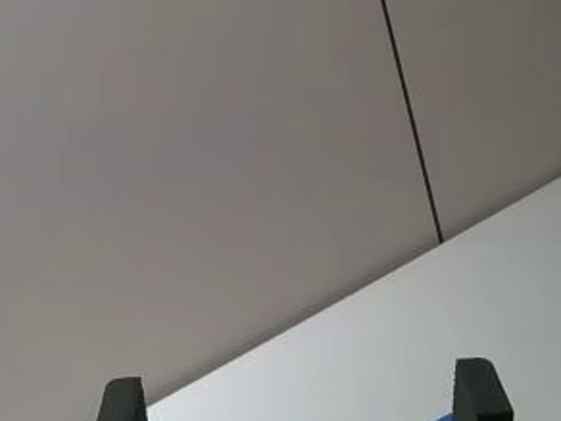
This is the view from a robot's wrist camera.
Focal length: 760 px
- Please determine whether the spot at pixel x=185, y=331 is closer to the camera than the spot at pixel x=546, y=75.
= Yep.
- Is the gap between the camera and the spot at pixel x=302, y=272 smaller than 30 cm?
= Nope.
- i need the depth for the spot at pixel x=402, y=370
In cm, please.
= 53.4
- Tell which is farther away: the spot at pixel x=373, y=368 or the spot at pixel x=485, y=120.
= spot at pixel x=485, y=120
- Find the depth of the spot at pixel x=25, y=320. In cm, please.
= 50.9
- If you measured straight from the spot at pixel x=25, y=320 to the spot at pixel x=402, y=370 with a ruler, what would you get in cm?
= 25.7
